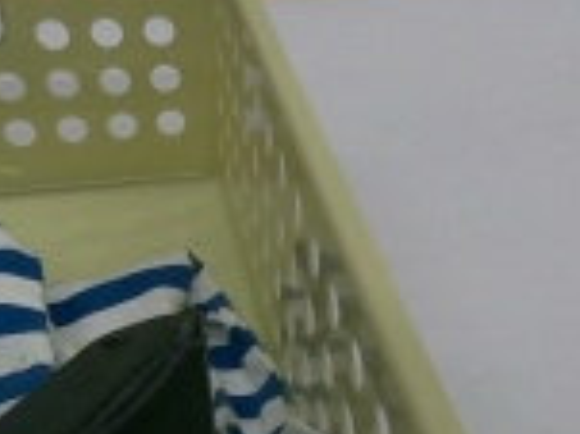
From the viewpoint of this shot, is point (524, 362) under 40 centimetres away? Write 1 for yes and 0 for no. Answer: 1
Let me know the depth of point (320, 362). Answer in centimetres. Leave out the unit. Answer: 17.0
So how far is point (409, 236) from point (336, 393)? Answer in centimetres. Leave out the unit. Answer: 12.8
